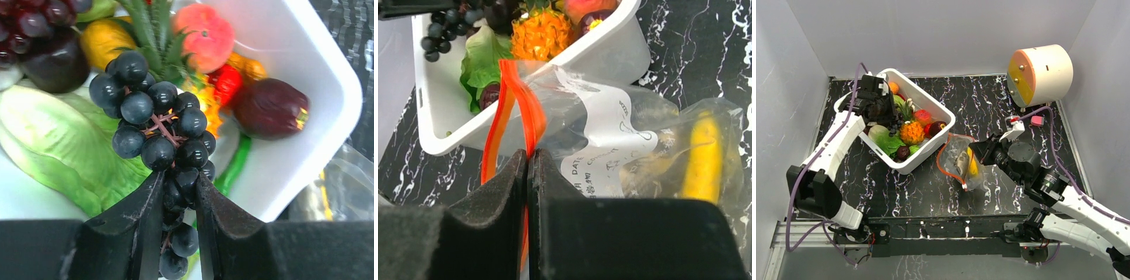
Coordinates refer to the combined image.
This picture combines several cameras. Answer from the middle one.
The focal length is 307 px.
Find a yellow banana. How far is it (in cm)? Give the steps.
Location: (705, 160)
Edge pixels: (689, 154), (722, 159)
Size in pixels = √((722 − 689)² + (159 − 154)²) = 33 px
Physical size ≈ 3.3 cm
Depth = focal length × physical size ÷ size in pixels = 307 × 3.3 ÷ 33 = 30.7 cm
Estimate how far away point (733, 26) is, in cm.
36.8
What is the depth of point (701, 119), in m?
0.344
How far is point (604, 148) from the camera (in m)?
0.175
